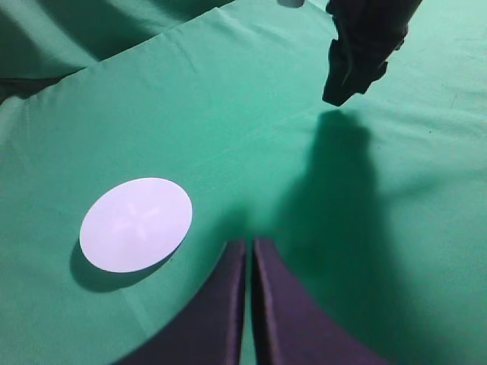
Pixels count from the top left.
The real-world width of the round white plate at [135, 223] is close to 4.6 inches.
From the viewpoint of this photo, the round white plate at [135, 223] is 15.6 inches away.
